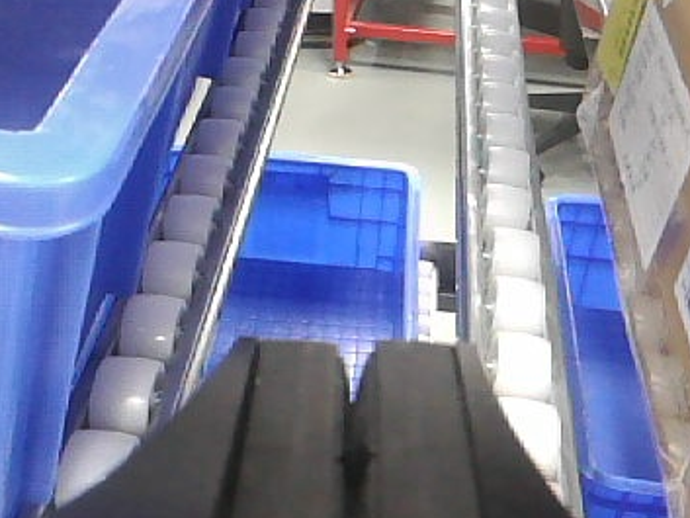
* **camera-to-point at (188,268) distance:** 413 millimetres
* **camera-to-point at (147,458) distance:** 89 millimetres
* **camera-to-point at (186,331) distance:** 389 millimetres
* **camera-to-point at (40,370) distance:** 256 millimetres
